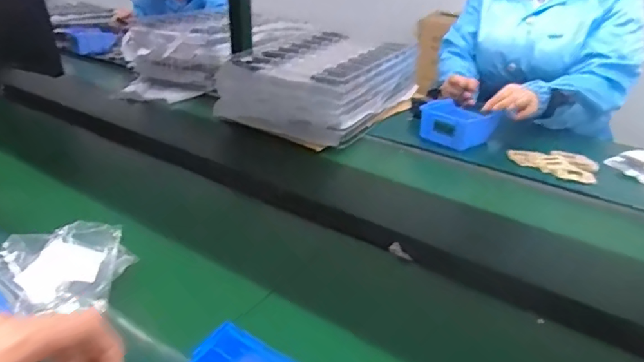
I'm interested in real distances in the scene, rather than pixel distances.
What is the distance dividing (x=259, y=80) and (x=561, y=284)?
664 millimetres

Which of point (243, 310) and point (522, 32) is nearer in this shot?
point (243, 310)

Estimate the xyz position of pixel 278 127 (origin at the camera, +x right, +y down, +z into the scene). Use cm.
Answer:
(-9.0, -11.0, 101.7)

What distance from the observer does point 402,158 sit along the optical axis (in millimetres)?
1027

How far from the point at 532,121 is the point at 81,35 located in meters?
1.421

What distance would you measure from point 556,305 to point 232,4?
97.1 cm

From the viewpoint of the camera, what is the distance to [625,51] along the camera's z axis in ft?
3.813

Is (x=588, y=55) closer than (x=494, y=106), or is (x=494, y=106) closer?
(x=494, y=106)

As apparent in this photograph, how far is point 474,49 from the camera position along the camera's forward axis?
1.393 m

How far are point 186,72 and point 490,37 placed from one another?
0.821 metres

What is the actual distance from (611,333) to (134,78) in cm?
130.2

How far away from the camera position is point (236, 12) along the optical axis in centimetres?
118.3

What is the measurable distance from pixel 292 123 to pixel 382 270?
0.427 m

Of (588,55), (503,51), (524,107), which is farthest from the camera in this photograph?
(503,51)

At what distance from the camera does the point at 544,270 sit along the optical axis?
77.0 cm

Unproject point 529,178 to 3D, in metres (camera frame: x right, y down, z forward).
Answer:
(0.388, -0.005, 0.922)

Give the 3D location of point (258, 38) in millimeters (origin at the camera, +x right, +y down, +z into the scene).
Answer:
(-170, -380, 1316)

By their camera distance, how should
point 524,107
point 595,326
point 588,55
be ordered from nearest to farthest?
1. point 595,326
2. point 524,107
3. point 588,55

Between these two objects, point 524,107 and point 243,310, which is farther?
point 524,107

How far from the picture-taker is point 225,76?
1.046 meters

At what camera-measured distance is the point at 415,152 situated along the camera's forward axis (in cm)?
102.6

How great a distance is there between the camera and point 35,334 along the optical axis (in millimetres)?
273

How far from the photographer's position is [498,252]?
80.3 cm
